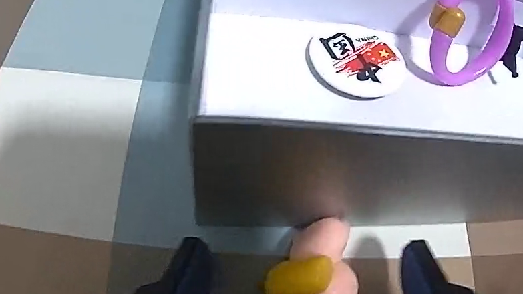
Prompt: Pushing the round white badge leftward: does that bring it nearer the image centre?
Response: yes

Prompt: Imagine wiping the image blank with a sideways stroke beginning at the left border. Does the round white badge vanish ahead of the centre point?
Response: no

